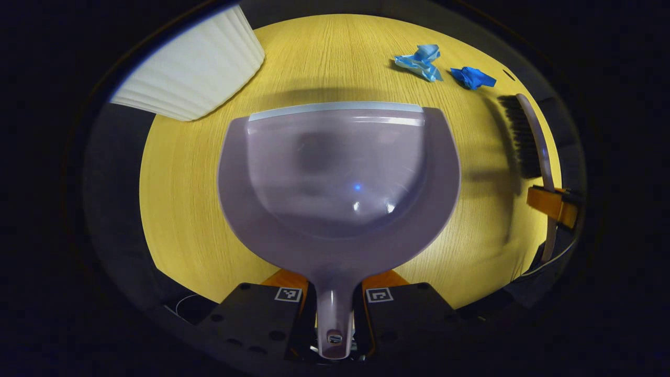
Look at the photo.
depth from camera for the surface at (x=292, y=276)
9.6 cm
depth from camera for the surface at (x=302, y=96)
15.0 cm
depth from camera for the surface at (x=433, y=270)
14.1 cm
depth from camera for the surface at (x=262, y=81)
15.2 cm
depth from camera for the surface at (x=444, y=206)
10.8 cm
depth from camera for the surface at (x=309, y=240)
13.4 cm
